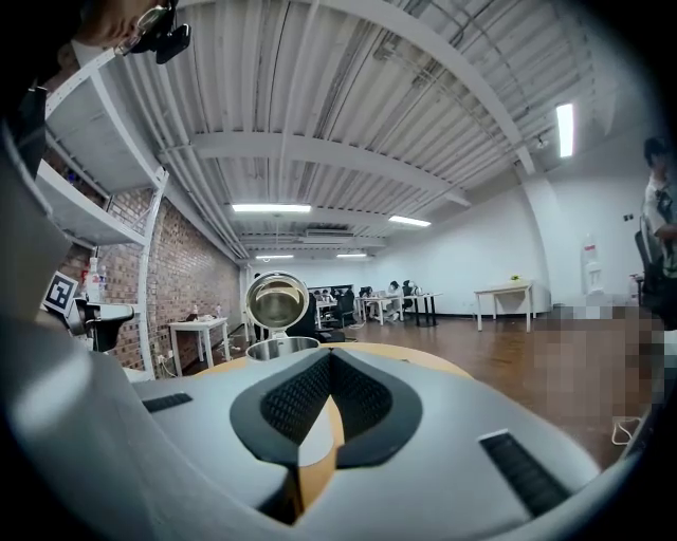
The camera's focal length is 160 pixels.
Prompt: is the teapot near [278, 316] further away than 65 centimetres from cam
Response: No

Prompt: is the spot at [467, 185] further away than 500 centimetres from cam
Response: No

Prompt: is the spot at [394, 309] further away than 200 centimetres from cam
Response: Yes

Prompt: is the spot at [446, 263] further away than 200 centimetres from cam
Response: Yes

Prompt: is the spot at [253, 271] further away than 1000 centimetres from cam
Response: No

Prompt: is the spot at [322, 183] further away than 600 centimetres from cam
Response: No

